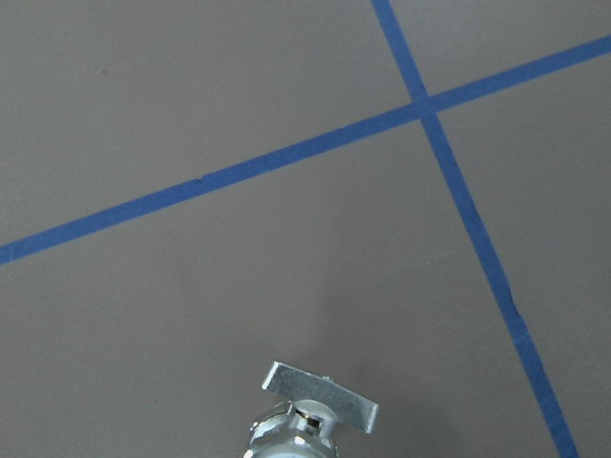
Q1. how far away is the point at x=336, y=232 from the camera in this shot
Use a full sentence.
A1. The distance from the camera to the point at x=336, y=232 is 24.4 centimetres.

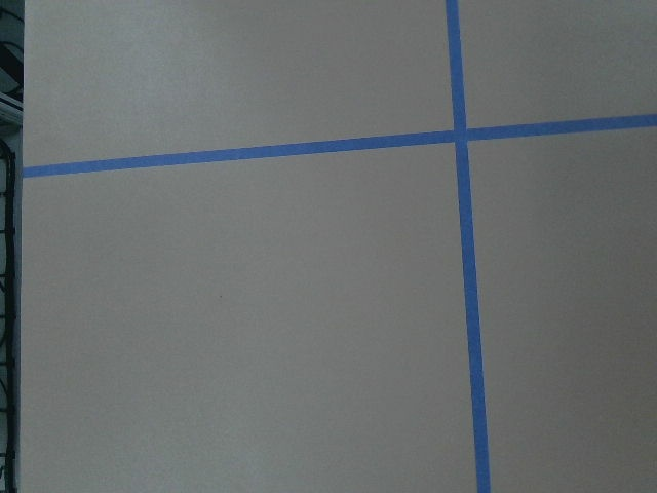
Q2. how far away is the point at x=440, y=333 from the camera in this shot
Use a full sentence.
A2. The distance from the camera to the point at x=440, y=333 is 38.2 centimetres.

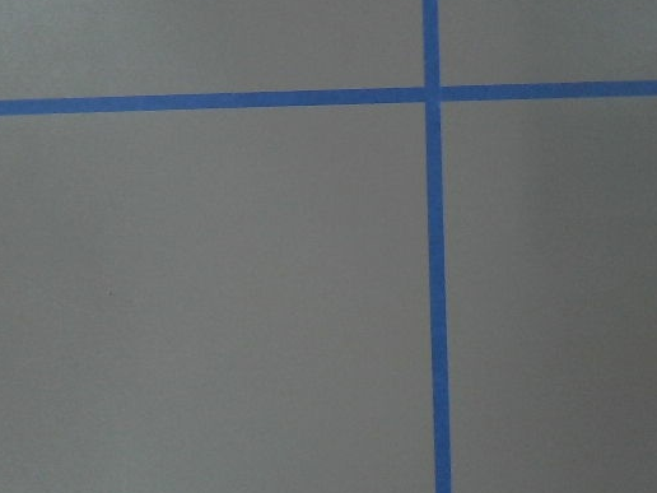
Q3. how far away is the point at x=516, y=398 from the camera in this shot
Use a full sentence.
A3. The distance from the camera to the point at x=516, y=398 is 36.7 centimetres.

